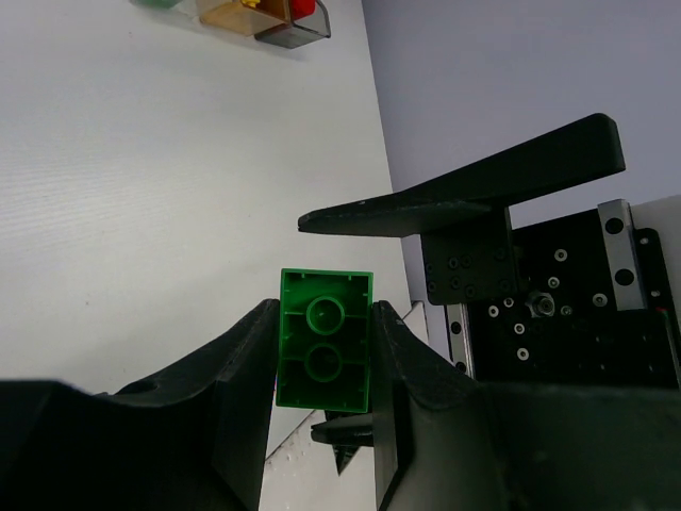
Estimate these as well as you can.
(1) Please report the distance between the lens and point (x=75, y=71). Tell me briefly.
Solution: The estimated depth of point (x=75, y=71) from the camera is 0.334 metres.
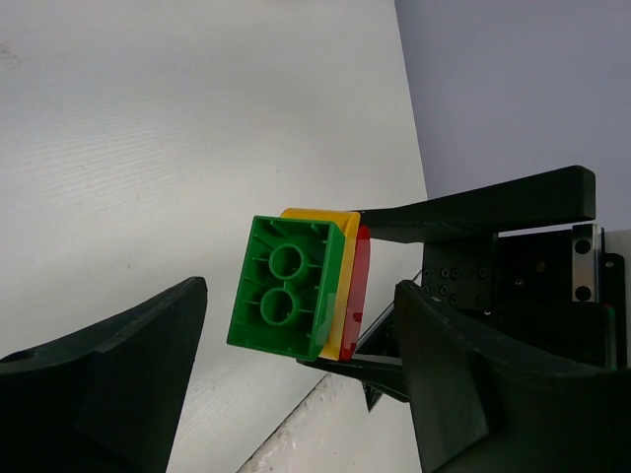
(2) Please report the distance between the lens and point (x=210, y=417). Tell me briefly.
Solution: The estimated depth of point (x=210, y=417) from the camera is 0.393 metres.
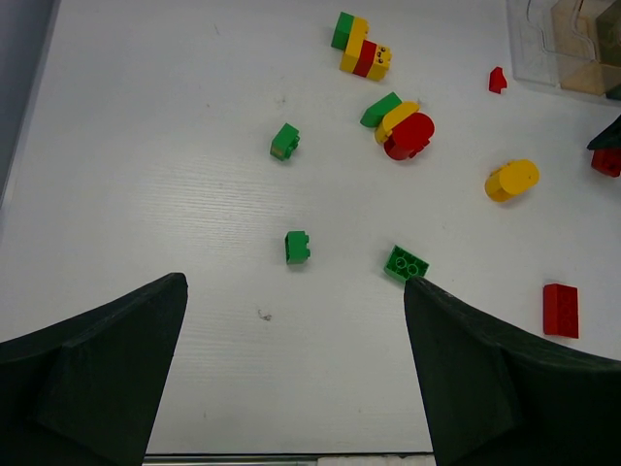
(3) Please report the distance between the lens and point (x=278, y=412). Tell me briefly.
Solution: The estimated depth of point (x=278, y=412) from the camera is 0.398 metres.
